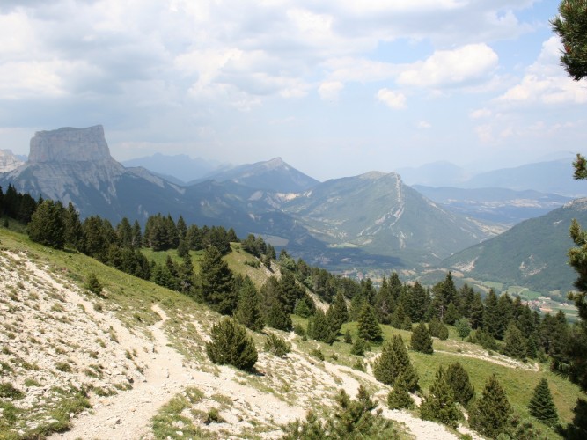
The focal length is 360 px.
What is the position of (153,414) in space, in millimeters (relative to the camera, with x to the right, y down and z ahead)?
(-6087, 8465, 15356)

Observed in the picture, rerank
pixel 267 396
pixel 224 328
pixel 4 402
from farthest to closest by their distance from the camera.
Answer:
pixel 224 328 → pixel 267 396 → pixel 4 402

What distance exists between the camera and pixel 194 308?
47193 mm

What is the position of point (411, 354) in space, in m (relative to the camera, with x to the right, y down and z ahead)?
(16.35, 18.64, 49.79)

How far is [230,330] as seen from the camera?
90.6 ft

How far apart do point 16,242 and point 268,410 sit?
120 feet

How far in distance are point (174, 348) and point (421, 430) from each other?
1883cm

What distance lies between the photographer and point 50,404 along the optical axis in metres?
13.7

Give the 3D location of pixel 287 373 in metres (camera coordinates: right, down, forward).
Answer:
(-0.54, 12.99, 30.12)

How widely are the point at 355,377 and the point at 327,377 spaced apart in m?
4.77

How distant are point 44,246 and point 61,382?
134 feet

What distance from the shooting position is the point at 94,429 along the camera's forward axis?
1295 centimetres

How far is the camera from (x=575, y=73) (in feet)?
39.3

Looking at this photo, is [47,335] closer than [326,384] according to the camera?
Yes

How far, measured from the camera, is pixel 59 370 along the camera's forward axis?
16790mm

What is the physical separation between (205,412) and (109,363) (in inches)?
280

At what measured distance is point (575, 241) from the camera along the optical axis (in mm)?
12645

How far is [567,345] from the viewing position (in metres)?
12.5

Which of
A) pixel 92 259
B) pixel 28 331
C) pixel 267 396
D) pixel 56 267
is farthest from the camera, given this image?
pixel 92 259

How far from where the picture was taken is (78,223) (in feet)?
229

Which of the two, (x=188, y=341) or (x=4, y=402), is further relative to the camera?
(x=188, y=341)

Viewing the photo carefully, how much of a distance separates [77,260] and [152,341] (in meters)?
28.1

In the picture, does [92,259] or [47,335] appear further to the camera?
[92,259]
